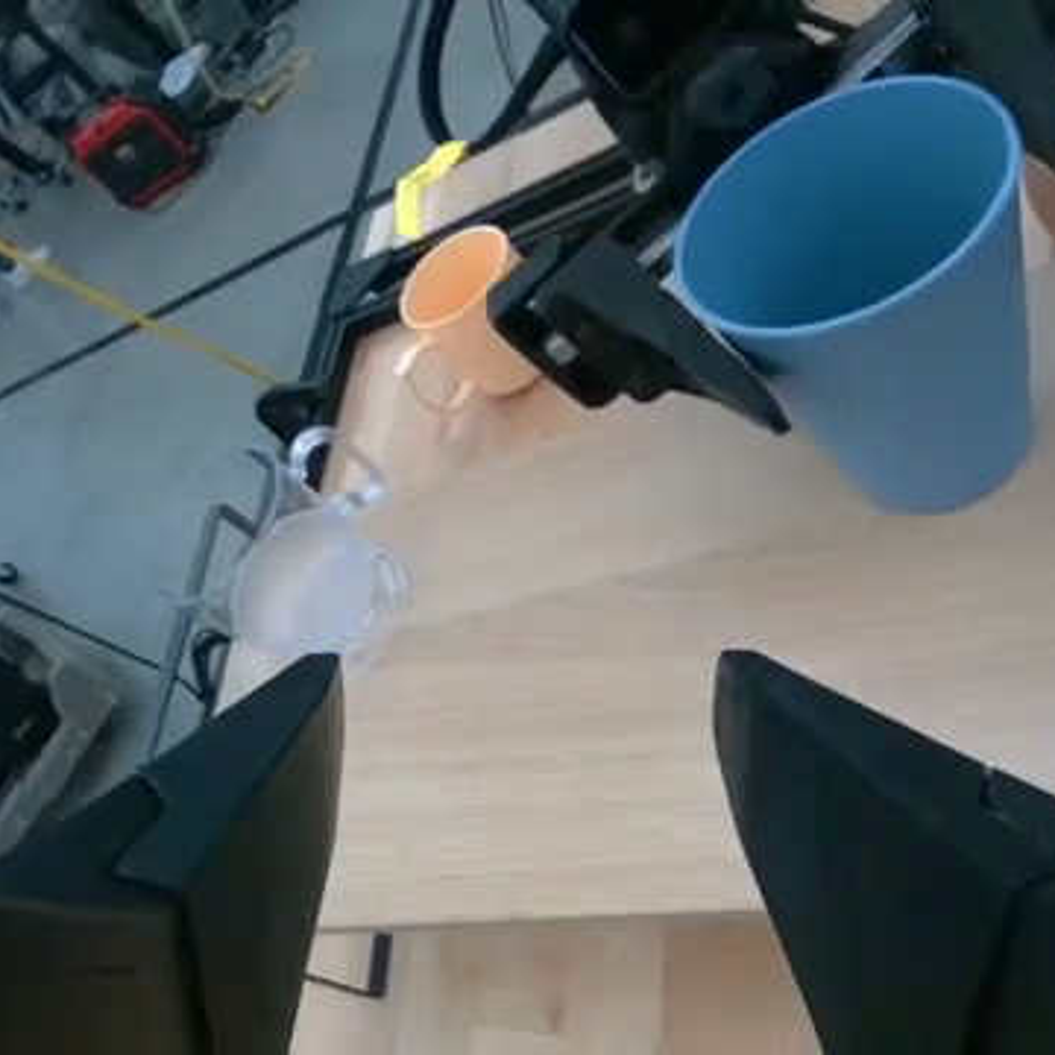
Q: Which half of the photo would you search to find the blue cup, right or left?
A: right
Q: With focus locked on the mug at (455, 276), does the blue cup sit behind the focus or in front of the focus?
A: in front of the focus
Q: Pushing it toward the image centre, which direction does the blue cup go: left or right?
A: left
Q: If the camera may only move in a straight line, which of the blue cup or the mug is the longer trip to bump?
A: the mug
